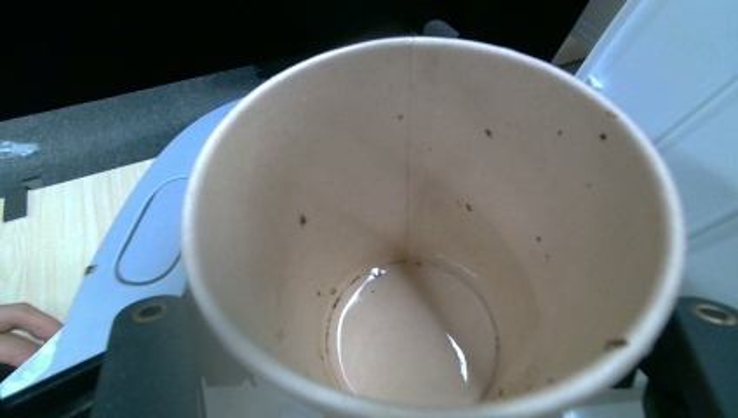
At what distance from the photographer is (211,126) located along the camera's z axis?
154 mm

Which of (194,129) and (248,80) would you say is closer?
(194,129)

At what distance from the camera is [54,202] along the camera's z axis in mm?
419

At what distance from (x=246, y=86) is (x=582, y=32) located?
53.63 inches

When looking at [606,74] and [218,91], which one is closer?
[606,74]

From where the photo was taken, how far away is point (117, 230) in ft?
0.415

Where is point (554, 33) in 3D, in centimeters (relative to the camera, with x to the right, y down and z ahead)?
(58.8, -55.2, 118.8)

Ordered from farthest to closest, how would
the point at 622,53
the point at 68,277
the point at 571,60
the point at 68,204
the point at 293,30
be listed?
the point at 571,60 → the point at 293,30 → the point at 68,204 → the point at 68,277 → the point at 622,53

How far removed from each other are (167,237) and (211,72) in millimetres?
1565

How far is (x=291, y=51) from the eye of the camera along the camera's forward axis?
5.015ft

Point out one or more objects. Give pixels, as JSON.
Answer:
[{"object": "little glossy brown liquid", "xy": [409, 331]}]

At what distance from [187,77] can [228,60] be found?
175 millimetres

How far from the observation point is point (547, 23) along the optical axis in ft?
3.795

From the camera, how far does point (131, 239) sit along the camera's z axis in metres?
0.122

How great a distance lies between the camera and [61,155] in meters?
1.306

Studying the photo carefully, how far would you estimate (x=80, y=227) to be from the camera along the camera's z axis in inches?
15.92

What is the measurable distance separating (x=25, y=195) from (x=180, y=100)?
1.202 meters

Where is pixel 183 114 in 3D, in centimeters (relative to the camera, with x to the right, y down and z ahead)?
(-71.1, -36.3, 145.0)
